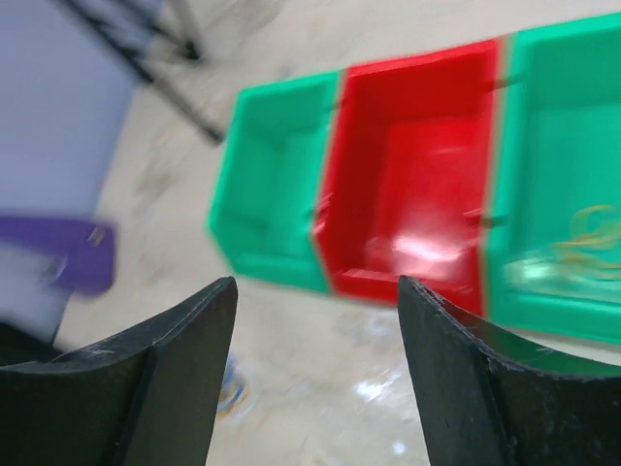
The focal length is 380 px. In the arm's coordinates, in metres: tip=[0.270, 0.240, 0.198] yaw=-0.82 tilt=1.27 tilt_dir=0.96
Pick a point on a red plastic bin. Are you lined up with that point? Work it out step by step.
Red plastic bin: pixel (400, 208)
Where the gripper would land if lowered vertically: (447, 326)
Offset right in the picture ≈ -0.028 m
Offset up in the picture ≈ 0.102 m
Picture right, in the arm's axes = (cos(yaw), sin(yaw)) = (cos(-0.82), sin(-0.82)) = (0.682, -0.731)
Picture up, in the arm's axes = (-sin(yaw), cos(yaw)) = (0.731, 0.682)
Move = offset right × picture right + offset up × picture up = -0.028 × (0.682, -0.731) + 0.102 × (0.731, 0.682) = (0.055, 0.090) m
Target = tip + move = (0.270, 0.240) + (0.055, 0.090) = (0.325, 0.330) m
Distance to move = √(0.055² + 0.090²) = 0.105 m
Lined up (within 0.02 m)? 0.105 ≥ 0.02, so no
